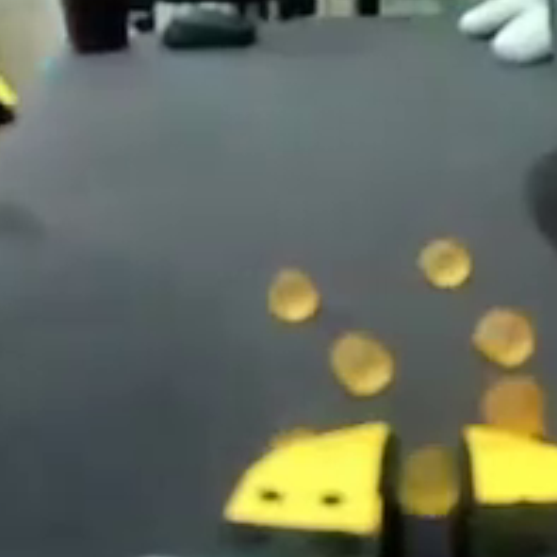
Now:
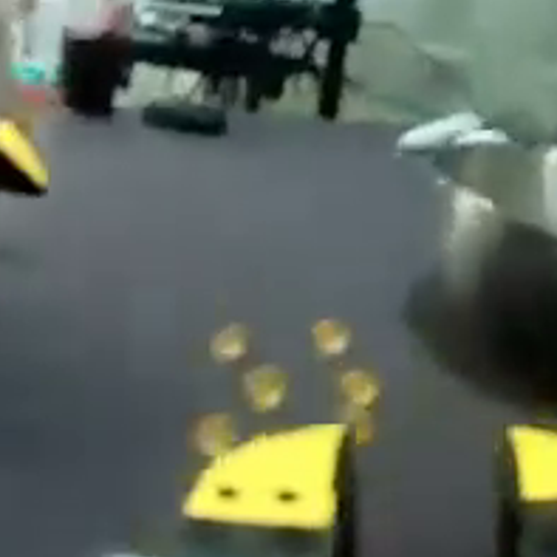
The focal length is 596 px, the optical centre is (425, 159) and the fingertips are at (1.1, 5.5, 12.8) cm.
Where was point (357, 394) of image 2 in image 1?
[504, 350]
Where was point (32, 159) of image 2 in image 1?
[11, 98]
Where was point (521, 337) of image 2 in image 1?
out of view
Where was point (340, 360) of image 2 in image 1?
[466, 294]
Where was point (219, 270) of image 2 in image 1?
[277, 205]
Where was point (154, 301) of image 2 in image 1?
[202, 255]
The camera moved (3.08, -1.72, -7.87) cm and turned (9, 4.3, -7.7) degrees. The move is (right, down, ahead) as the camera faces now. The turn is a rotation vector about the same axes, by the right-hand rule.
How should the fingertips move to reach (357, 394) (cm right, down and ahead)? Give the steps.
Same point in image 1: (504, 350)
Lens distortion: too large to triangulate
Depth by eye ~ 23.6 cm
Right of the camera ~ -2.9 cm
Down from the camera ~ 9.9 cm
Offset = (right, down, depth) - fingertips = (-2.9, 9.9, 23.6) - (1.1, 5.5, 12.8) = (-4.0, 4.4, 10.8) cm
Would the fingertips close on that exact spot? no
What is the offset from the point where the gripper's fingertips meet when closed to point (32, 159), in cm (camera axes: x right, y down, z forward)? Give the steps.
Same point in image 1: (11, 98)
Lens distortion: too large to triangulate
Depth by eye ~ 25.2 cm
Right of the camera ~ -19.8 cm
Down from the camera ~ 0.0 cm
Offset = (right, down, depth) - fingertips = (-19.8, 0.0, 25.2) - (1.1, 5.5, 12.8) = (-20.9, -5.5, 12.4) cm
Would the fingertips close on that exact spot? no
